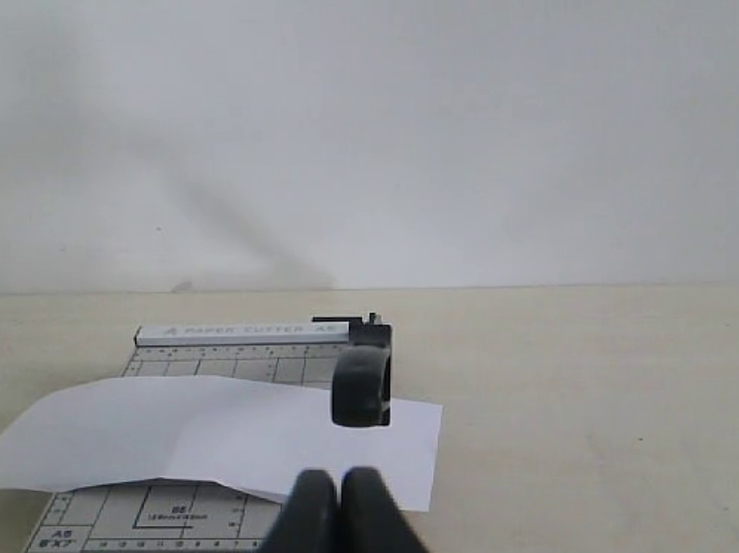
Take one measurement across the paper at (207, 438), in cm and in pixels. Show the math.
True span ≈ 27.9 cm
Opposite edges: (7, 430), (437, 448)
Span in pixels = √((437 − 7)² + (448 − 430)²) = 430 px
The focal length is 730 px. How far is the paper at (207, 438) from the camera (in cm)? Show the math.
Depth = focal length × true span ÷ span in pixels = 730 × 27.9 ÷ 430 = 47.4 cm
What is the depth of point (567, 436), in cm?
50.6
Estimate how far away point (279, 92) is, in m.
0.617
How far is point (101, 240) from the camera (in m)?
0.709
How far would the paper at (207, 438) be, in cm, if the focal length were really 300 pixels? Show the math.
Depth = focal length × true span ÷ span in pixels = 300 × 27.9 ÷ 430 = 19.5 cm
